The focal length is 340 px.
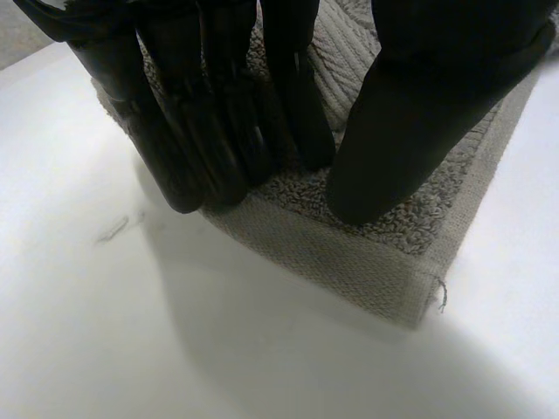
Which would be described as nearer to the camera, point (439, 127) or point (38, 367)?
point (439, 127)

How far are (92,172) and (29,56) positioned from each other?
500 mm

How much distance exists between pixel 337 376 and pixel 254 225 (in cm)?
6.2

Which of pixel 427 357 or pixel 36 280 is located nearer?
pixel 427 357

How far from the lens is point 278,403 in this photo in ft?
0.319

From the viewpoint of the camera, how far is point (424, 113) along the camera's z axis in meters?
0.074

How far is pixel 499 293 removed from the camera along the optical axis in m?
0.104

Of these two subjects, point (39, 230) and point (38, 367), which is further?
point (39, 230)

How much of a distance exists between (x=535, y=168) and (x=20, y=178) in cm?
30.1

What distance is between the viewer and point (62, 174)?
22.4cm

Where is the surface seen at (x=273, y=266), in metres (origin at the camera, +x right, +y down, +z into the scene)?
(-0.002, 0.020, 0.125)

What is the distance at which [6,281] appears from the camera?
6.50 inches

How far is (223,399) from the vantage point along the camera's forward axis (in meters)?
0.101

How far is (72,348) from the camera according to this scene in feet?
0.418

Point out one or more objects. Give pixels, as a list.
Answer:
- towel (384, 263)

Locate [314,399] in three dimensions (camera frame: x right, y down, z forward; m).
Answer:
(0.009, 0.053, 0.096)

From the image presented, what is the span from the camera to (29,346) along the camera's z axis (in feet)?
0.440

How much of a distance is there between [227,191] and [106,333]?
0.229 ft
